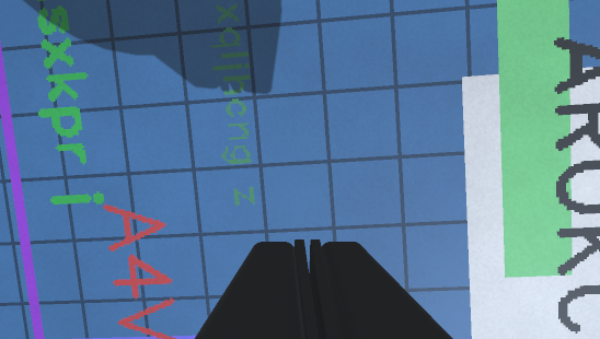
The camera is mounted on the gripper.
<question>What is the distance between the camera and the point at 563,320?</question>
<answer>The point at 563,320 sits about 18.2 centimeters away.</answer>
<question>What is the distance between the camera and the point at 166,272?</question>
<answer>The point at 166,272 sits about 18.6 centimeters away.</answer>
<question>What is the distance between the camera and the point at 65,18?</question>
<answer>The point at 65,18 sits about 17.4 centimeters away.</answer>
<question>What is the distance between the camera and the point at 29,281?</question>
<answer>The point at 29,281 sits about 18.9 centimeters away.</answer>
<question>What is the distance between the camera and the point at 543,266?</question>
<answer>The point at 543,266 sits about 17.9 centimeters away.</answer>
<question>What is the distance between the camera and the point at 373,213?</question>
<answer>The point at 373,213 sits about 17.9 centimeters away.</answer>
